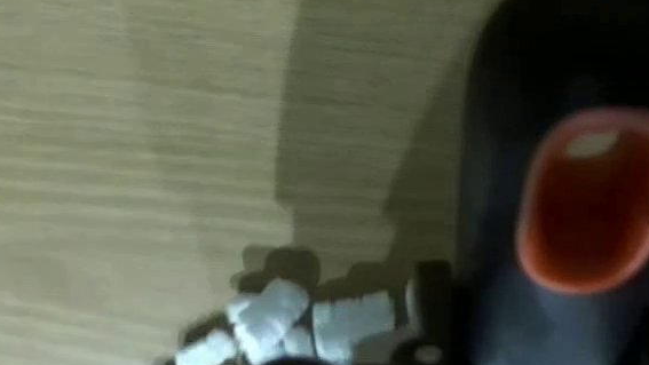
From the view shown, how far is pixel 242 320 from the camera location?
1.085ft

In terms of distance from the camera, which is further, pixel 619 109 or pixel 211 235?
pixel 211 235

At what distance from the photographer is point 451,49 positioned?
0.292 m

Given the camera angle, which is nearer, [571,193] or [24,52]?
[571,193]

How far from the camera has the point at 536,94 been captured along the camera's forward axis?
10.1 cm

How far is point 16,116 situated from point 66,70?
0.028 m

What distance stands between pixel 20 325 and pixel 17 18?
12.4 cm

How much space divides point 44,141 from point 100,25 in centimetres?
5.0

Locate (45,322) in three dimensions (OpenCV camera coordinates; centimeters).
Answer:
(-11.3, 5.7, 34.8)

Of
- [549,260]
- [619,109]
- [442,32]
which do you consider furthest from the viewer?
[442,32]

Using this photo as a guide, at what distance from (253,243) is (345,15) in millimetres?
94

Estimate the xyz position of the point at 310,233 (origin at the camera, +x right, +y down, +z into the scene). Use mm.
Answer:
(-5, 20, 321)

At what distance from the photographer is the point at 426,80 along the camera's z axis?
0.297 m

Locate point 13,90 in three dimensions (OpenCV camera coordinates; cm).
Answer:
(-11.3, -3.3, 31.7)

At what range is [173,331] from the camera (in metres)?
0.342

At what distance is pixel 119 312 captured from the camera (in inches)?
13.48

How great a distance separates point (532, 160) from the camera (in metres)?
0.107

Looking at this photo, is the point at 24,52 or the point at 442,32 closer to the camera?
the point at 442,32

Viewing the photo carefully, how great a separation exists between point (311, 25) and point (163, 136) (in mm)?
70

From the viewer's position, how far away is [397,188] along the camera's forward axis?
12.25 inches

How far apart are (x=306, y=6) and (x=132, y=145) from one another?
0.084 metres

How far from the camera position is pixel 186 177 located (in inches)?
12.58

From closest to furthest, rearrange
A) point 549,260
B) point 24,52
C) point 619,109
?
point 619,109 → point 549,260 → point 24,52
